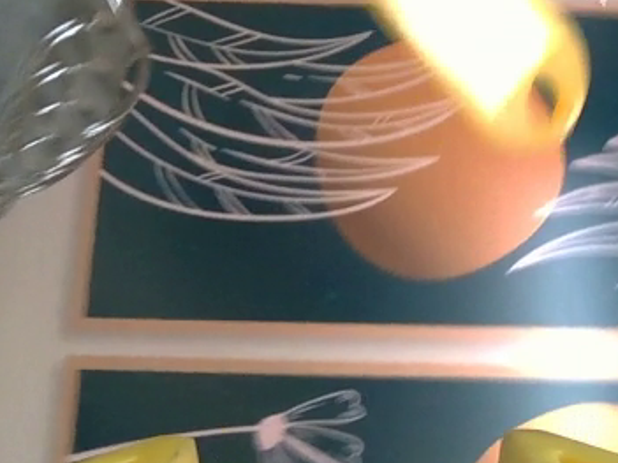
Depth estimate for the surface at x=145, y=212, please. Answer in cm. Tell me briefly. About 62.7 centimetres.
Along the viewing direction, how far away is the surface at x=309, y=337, in cm? Answer in a sentence. It's 59.9 centimetres away.
Let me know the depth of the surface at x=88, y=365. Answer in cm. Tell me briefly. About 59.6 centimetres from the camera.
I'd like the distance from the camera to the surface at x=168, y=155. Answer in cm. Tell me briefly. About 63.9 centimetres.
I'd like the distance from the camera to the surface at x=14, y=462. Answer in cm. Tell me briefly. Close to 57.8 centimetres.
Tell me the distance from the viewpoint to the surface at x=437, y=316. Answer in cm. Tell me briefly. Around 60.1 centimetres.
